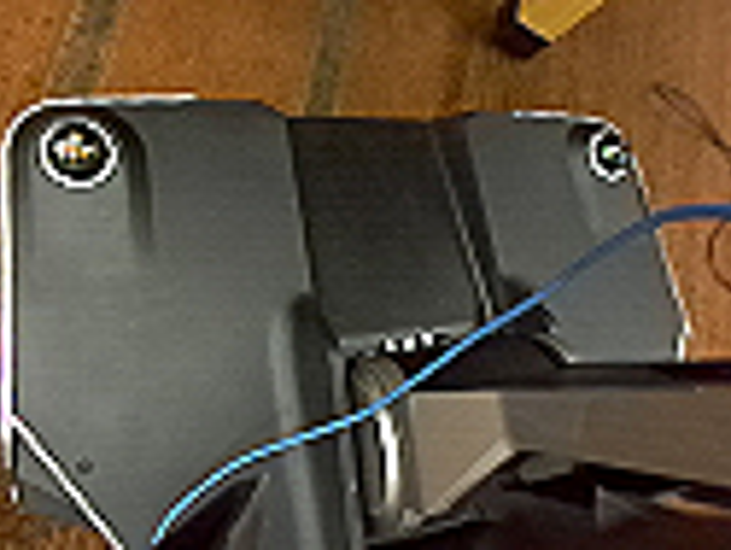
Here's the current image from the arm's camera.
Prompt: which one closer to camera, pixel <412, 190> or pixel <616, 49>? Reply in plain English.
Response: Of pixel <616, 49> and pixel <412, 190>, the one nearer the lens is pixel <412, 190>.

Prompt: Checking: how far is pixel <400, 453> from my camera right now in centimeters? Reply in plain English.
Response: The depth of pixel <400, 453> is 36.4 cm.

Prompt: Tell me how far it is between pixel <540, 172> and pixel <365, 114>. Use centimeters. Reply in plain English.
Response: The Euclidean distance from pixel <540, 172> to pixel <365, 114> measures 35.9 cm.

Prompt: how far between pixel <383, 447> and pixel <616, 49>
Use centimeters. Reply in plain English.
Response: Pixel <383, 447> and pixel <616, 49> are 105.3 cm apart.

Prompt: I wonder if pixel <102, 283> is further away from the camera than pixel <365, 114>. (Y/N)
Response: N.

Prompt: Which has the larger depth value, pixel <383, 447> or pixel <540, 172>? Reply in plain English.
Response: Between pixel <540, 172> and pixel <383, 447>, the one that lies farther from the camera is pixel <540, 172>.

